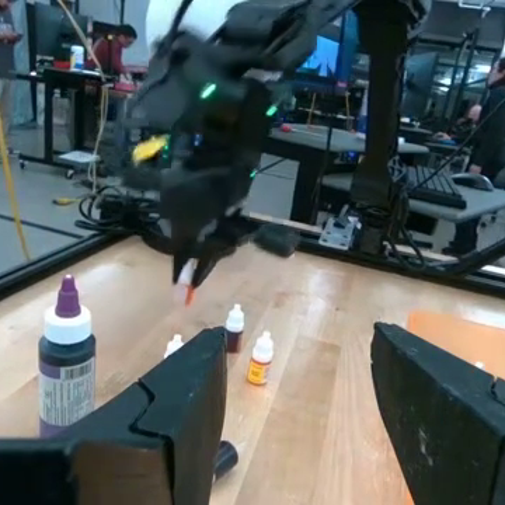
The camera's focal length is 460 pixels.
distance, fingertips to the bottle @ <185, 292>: 0.38 metres
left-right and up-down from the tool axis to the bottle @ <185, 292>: 0.08 metres left and 0.14 metres down
